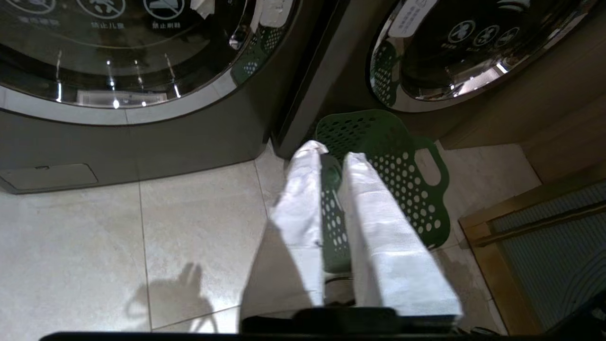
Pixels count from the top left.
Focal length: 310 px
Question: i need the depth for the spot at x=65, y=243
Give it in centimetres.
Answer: 76.0 cm, roughly.

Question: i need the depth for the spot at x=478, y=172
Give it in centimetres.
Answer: 129.8 cm, roughly.

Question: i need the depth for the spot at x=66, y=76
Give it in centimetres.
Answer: 50.0 cm, roughly.

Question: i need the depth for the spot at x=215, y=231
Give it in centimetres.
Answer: 87.7 cm, roughly.

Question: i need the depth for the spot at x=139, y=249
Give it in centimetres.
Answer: 80.1 cm, roughly.

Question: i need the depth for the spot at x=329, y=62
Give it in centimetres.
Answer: 65.3 cm, roughly.

